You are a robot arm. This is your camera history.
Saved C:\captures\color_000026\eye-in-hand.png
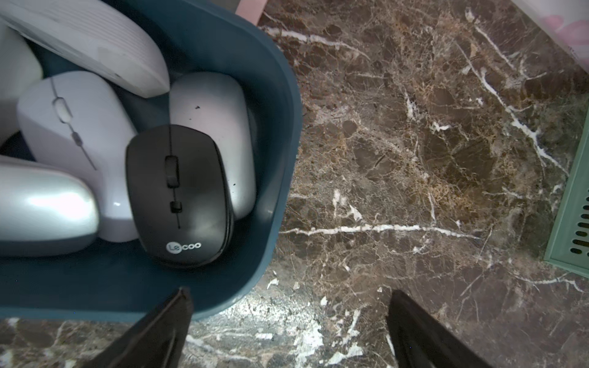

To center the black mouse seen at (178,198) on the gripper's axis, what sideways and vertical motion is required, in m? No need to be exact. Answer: left 0.07, up 0.02
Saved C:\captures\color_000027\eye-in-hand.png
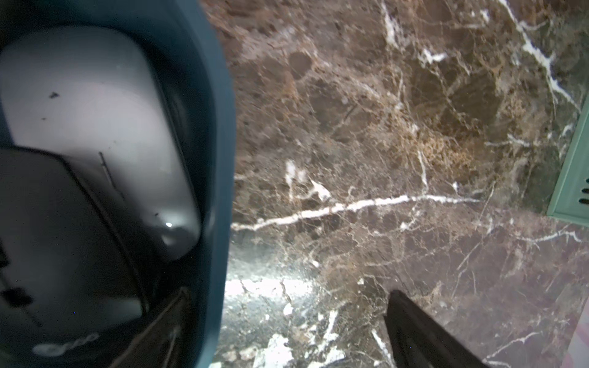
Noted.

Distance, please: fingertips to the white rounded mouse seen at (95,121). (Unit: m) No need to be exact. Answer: 0.11
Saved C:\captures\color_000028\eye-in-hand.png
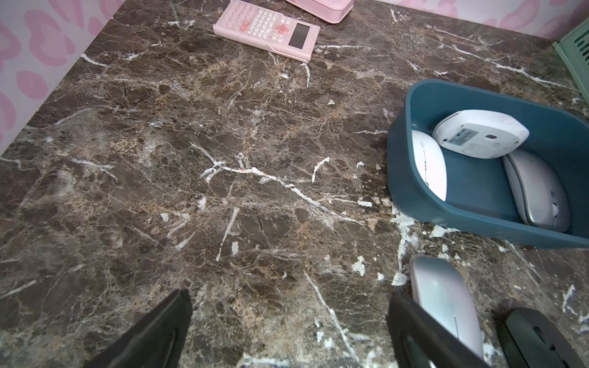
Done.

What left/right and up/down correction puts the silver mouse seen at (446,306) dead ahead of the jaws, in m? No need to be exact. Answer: right 0.15, down 0.10
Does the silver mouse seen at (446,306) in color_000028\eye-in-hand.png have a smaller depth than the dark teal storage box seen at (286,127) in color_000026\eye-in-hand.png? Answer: no
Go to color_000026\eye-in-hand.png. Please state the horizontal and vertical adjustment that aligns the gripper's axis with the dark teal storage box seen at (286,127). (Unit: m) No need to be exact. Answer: left 0.00, up 0.06
